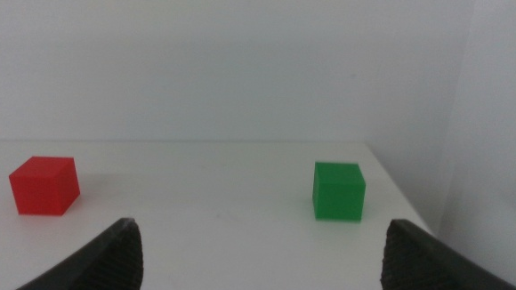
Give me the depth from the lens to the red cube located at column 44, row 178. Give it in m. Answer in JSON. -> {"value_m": 0.440}
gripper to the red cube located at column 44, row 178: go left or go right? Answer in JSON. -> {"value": "left"}
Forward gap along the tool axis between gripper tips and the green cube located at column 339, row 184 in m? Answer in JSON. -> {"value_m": 0.288}
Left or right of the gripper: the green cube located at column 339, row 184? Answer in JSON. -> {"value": "right"}
